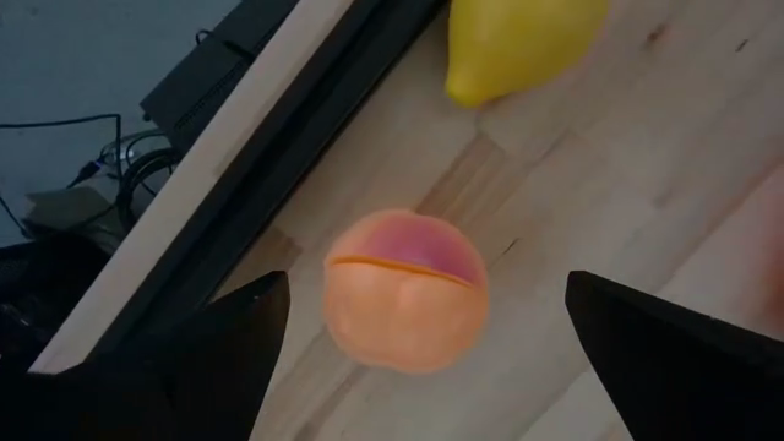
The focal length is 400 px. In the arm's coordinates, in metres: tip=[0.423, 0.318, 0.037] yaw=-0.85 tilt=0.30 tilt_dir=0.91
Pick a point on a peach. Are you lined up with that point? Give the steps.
Peach: pixel (404, 288)
Where the gripper would land: (431, 293)
Gap right in the image ≈ -0.007 m
Gap up in the image ≈ 0.001 m
Image right, in the arm's axes = (cos(yaw), sin(yaw)) = (cos(-0.85), sin(-0.85)) = (0.660, -0.751)
Image up, in the arm's axes = (-sin(yaw), cos(yaw)) = (0.751, 0.660)
Move = gap right * image right + gap up * image up = -0.007 * (0.660, -0.751) + 0.001 * (0.751, 0.660) = (-0.004, 0.006) m
Goal = tip + move = (0.423, 0.318) + (-0.004, 0.006) = (0.419, 0.324) m
Length of the move = sqrt((-0.004)^2 + 0.006^2) = 0.007 m
Lined up (within 0.02 m)? 0.007 < 0.02, so yes
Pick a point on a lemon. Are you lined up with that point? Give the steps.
Lemon: pixel (521, 43)
Where the gripper would land: (431, 293)
Gap right in the image ≈ 0.027 m
Gap up in the image ≈ 0.071 m
Image right, in the arm's axes = (cos(yaw), sin(yaw)) = (cos(-0.85), sin(-0.85)) = (0.660, -0.751)
Image up, in the arm's axes = (-sin(yaw), cos(yaw)) = (0.751, 0.660)
Move = gap right * image right + gap up * image up = 0.027 * (0.660, -0.751) + 0.071 * (0.751, 0.660) = (0.071, 0.027) m
Goal = tip + move = (0.423, 0.318) + (0.071, 0.027) = (0.494, 0.345) m
Length of the move = sqrt(0.071^2 + 0.027^2) = 0.076 m
Lined up (within 0.02 m)? 0.076 >= 0.02, so no
